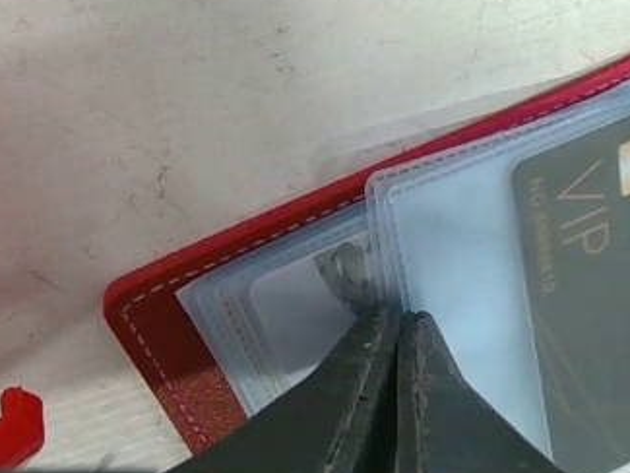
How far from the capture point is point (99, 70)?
0.120 metres

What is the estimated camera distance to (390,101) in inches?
5.38

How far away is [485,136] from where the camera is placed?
0.477 ft

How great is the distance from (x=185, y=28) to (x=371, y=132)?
0.035 metres

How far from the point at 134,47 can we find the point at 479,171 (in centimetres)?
6.0

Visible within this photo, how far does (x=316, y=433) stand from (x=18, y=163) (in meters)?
0.063

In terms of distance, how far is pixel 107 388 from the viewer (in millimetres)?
152

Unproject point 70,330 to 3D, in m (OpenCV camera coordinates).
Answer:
(-0.039, 0.015, 0.143)

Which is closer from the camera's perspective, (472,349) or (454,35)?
(454,35)

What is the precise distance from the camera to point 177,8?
11.8 centimetres

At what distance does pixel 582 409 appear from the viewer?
181 millimetres

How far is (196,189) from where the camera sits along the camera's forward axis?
13.5 cm

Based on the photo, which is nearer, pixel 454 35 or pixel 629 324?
pixel 454 35

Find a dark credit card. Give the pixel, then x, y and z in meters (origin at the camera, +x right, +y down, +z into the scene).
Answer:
(619, 280), at (0.062, 0.009, 0.164)

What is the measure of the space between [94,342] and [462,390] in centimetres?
7.0

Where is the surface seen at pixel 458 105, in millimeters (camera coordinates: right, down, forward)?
(25, -22, 141)

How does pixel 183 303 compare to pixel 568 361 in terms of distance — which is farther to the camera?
pixel 568 361

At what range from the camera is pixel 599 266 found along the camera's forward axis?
0.161 meters
